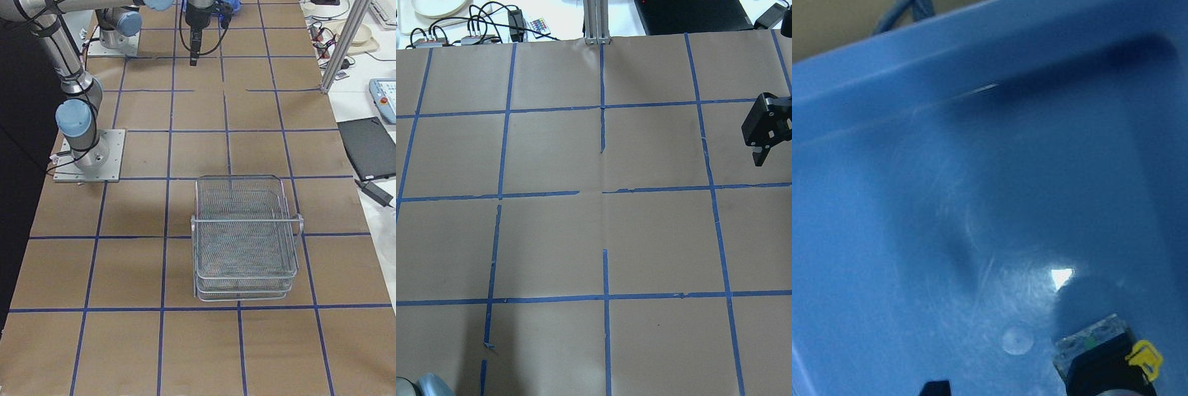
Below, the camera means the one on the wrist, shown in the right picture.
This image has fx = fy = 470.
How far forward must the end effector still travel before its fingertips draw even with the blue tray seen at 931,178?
5cm from the fingertips.
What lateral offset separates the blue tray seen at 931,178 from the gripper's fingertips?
I'd say 7cm left.
